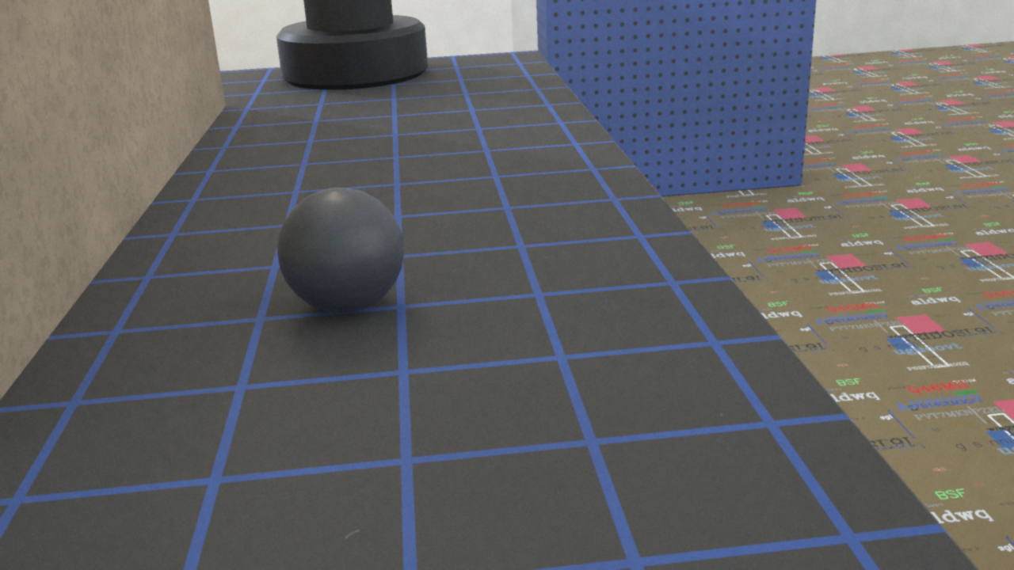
[INFO] camera proximity the spot at pixel (147, 184) vs the ball at (341, 250): ball at (341, 250)
[INFO] Euclidean the ball at (341, 250)–the spot at pixel (840, 367) (metres): 1.394
[INFO] line length the spot at pixel (409, 398) to the spot at pixel (29, 498) (metres): 0.094
[INFO] the spot at pixel (85, 378) z distance from camera (metres): 0.279
[INFO] spatial distance the spot at pixel (85, 378) to the spot at pixel (147, 184) (metres): 0.168
[INFO] distance the spot at pixel (348, 210) to the spot at pixel (100, 266) (metres): 0.122
[INFO] camera-to-spot at pixel (29, 498) distance (metres): 0.225
[INFO] depth at the spot at pixel (409, 398) (metres): 0.260
